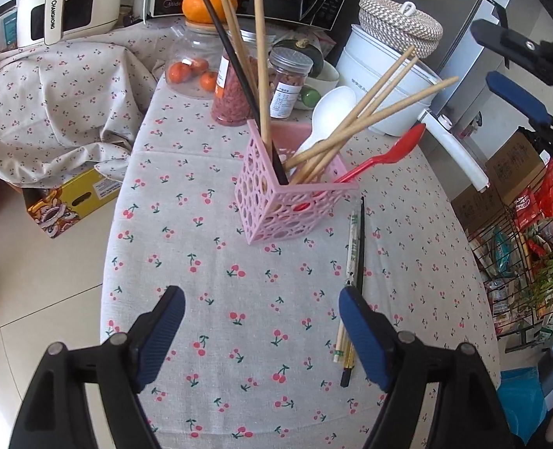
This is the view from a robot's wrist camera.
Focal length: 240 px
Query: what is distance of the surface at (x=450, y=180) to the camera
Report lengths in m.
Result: Roughly 1.134 meters from the viewpoint.
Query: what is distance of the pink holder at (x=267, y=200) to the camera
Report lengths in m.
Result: Roughly 0.179 meters from the viewpoint.
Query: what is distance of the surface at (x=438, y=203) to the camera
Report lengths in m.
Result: Roughly 0.404 meters from the viewpoint.
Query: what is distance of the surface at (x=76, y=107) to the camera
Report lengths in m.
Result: Roughly 0.295 meters from the viewpoint.
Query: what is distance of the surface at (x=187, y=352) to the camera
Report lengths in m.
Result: Roughly 0.169 meters from the viewpoint.
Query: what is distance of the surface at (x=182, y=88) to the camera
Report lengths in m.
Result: Roughly 0.325 meters from the viewpoint.
